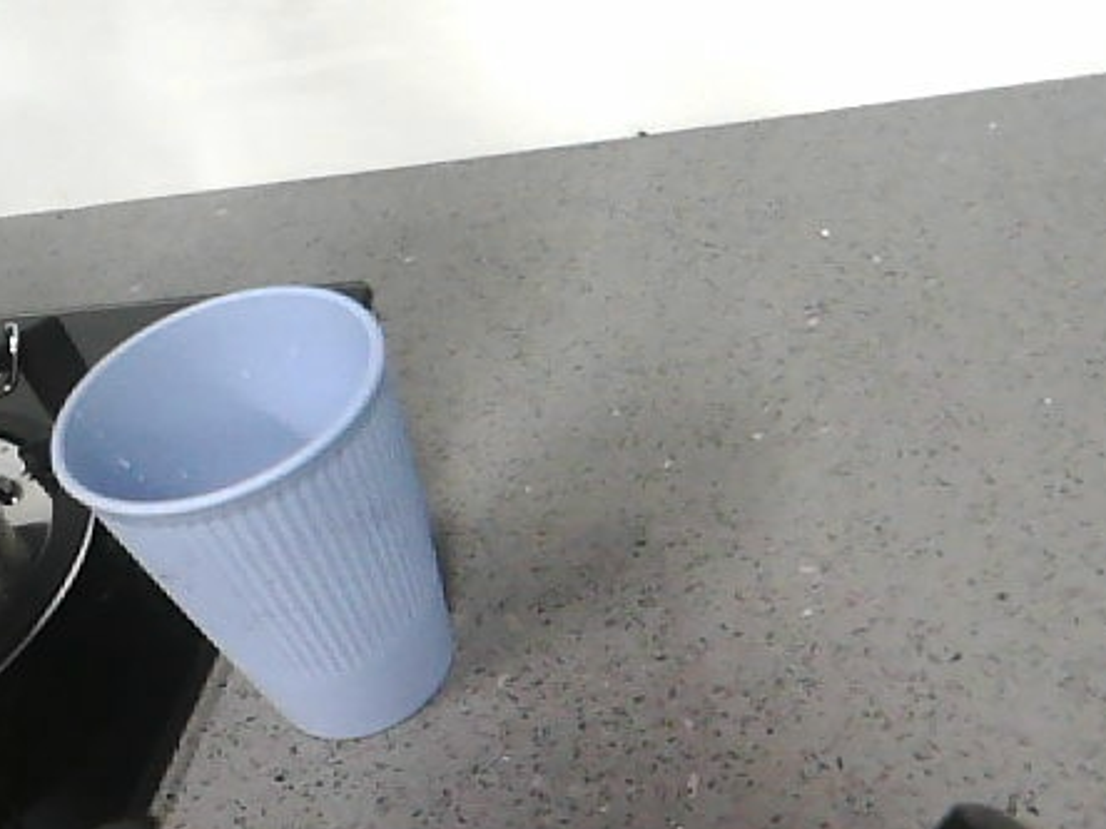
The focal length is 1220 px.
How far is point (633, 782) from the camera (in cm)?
31.6
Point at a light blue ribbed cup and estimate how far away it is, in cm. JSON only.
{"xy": [237, 446], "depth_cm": 33.8}
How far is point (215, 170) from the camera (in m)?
0.593
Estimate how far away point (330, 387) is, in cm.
32.4
